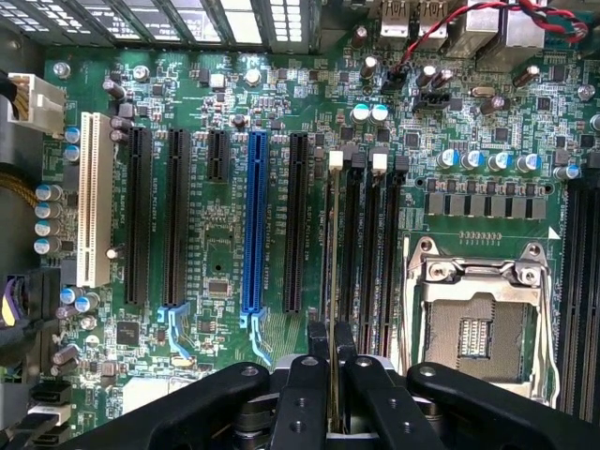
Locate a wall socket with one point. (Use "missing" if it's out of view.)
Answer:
missing
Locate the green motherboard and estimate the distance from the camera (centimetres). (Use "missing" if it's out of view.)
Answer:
(x=224, y=234), 19.3 cm
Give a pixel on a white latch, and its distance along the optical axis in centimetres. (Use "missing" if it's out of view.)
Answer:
(x=336, y=159), 17.2 cm
